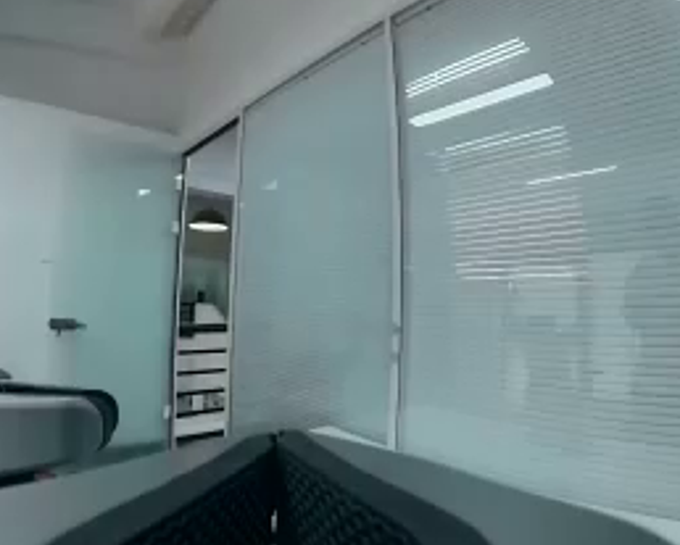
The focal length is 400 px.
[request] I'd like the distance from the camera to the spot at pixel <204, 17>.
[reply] 2.9 metres
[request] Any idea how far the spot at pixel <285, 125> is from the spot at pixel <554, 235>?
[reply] 1.4 metres
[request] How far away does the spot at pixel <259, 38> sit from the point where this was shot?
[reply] 2.2 metres
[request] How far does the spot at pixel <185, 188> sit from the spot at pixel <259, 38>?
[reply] 1.3 metres
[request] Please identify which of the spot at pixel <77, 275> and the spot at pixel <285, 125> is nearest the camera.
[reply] the spot at pixel <285, 125>
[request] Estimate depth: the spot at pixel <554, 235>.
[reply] 1.1 metres
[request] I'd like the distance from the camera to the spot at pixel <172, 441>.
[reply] 2.8 metres
